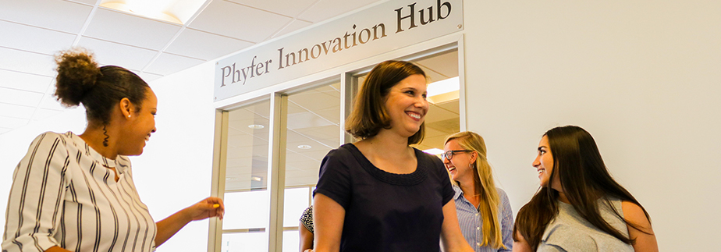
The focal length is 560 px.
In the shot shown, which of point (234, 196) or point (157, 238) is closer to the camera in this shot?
point (157, 238)

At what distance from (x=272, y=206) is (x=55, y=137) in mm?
3253

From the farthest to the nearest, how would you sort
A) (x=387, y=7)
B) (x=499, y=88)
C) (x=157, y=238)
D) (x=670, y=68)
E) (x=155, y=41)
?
(x=155, y=41)
(x=387, y=7)
(x=499, y=88)
(x=670, y=68)
(x=157, y=238)

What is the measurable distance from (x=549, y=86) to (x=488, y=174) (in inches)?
26.1

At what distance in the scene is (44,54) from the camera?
16.9 ft

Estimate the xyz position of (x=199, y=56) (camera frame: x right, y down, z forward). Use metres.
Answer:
(-1.47, -0.63, 5.18)

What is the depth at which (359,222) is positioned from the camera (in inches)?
50.8

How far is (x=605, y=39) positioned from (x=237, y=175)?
11.0 ft

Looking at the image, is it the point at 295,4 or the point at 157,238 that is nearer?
the point at 157,238

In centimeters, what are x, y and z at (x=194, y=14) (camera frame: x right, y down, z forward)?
(-123, -83, 422)

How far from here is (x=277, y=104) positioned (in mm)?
4677

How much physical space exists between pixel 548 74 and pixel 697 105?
72 centimetres

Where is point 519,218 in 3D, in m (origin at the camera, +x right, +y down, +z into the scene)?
(0.56, 0.33, 2.00)

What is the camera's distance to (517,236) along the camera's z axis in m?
1.98

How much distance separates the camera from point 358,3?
3.92 metres

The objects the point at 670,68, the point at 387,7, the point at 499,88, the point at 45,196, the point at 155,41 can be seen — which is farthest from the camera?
the point at 155,41

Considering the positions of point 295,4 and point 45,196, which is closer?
point 45,196

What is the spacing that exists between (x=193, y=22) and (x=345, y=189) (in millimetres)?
3428

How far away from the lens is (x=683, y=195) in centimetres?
238

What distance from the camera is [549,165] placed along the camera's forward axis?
1972mm

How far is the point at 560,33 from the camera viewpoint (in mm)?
2878

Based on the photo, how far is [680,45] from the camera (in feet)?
8.07

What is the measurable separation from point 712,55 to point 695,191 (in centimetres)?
58
